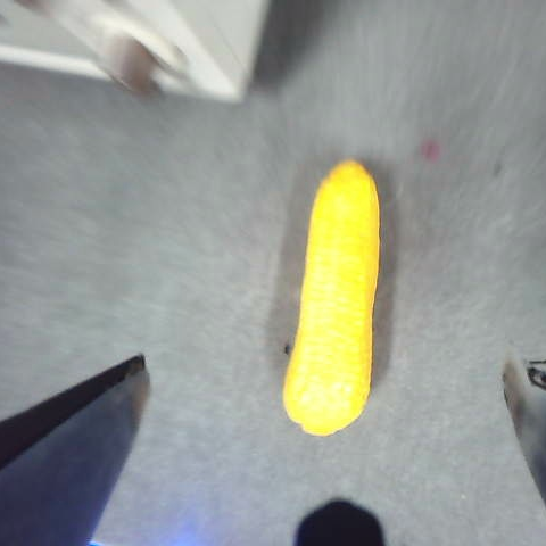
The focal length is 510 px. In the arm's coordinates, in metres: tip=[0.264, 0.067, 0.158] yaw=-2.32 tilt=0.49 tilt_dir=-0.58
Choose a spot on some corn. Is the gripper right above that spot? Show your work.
Corn: pixel (334, 298)
Where the gripper would land: (350, 352)
Gap right in the image ≈ -0.008 m
Gap up in the image ≈ 0.026 m
Image right, in the arm's axes = (cos(yaw), sin(yaw)) = (cos(-2.32), sin(-2.32)) = (-0.681, -0.732)
Image up, in the arm's axes = (-sin(yaw), cos(yaw)) = (0.732, -0.681)
Move = gap right * image right + gap up * image up = -0.008 * (-0.681, -0.732) + 0.026 * (0.732, -0.681) = (0.024, -0.012) m
Goal = tip + move = (0.264, 0.067) + (0.024, -0.012) = (0.288, 0.055) m
Distance to move = sqrt(0.024^2 + (-0.012)^2) = 0.027 m
Lined up (within 0.02 m)? 0.027 >= 0.02, so no
